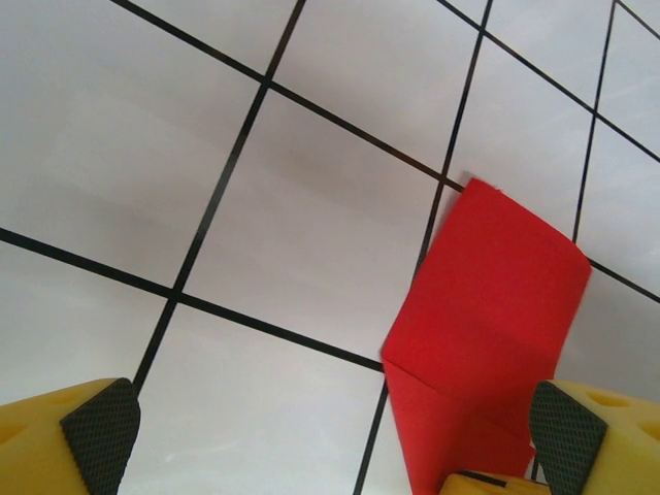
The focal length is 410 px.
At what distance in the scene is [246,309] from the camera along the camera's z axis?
6.45 inches

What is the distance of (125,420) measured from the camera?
0.090m

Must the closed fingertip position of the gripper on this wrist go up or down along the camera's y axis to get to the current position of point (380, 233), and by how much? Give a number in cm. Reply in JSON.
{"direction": "up", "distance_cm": 4.2}

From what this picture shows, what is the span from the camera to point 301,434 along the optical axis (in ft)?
0.544

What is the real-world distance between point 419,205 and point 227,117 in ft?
0.325

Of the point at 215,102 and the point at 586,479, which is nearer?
the point at 586,479

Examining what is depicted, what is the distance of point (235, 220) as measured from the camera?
0.166 metres

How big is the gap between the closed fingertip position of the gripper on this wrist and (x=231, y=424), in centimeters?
8.0

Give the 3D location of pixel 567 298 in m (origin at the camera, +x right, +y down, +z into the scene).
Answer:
(0.138, 0.028, 0.234)

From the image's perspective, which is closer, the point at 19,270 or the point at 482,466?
the point at 19,270

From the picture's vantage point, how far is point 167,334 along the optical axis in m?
0.151

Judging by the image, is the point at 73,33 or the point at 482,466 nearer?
the point at 73,33

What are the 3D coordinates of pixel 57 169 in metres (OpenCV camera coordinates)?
(-0.097, -0.029, 0.144)

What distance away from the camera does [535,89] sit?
0.247 m

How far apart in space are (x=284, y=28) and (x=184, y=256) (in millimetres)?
114

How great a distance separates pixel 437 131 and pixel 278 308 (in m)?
0.124

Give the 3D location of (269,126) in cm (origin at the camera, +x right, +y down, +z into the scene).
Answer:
(-2.5, -5.4, 17.7)

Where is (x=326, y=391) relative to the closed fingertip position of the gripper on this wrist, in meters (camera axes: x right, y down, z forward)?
(-0.002, 0.026, 0.078)

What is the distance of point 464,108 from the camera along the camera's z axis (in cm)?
22.3

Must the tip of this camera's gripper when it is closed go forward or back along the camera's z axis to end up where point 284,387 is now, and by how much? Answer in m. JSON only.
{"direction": "forward", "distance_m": 0.072}

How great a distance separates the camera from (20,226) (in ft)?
0.451

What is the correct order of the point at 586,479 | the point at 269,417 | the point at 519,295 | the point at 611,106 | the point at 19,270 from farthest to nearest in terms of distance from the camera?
the point at 611,106
the point at 519,295
the point at 269,417
the point at 19,270
the point at 586,479

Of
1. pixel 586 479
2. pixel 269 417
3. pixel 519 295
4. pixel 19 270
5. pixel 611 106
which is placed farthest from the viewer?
pixel 611 106

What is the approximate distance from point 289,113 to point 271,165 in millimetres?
26

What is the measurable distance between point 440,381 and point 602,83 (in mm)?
235

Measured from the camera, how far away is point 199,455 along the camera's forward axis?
5.91 inches

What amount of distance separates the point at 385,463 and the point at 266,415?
0.060 m
